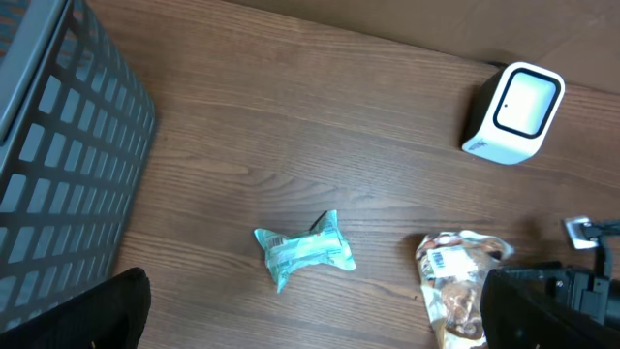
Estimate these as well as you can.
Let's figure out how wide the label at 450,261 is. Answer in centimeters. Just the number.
3.7
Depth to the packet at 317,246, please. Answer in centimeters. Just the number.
40.6
